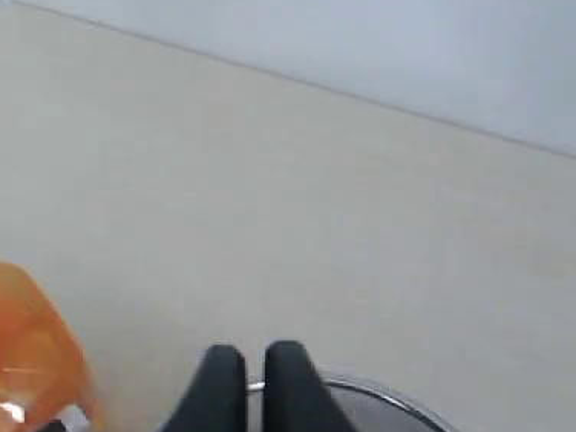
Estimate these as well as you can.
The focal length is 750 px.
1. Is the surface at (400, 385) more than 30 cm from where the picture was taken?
Yes.
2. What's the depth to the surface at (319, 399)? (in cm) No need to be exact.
Depth: 10 cm.
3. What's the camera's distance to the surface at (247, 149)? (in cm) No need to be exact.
It's about 62 cm away.
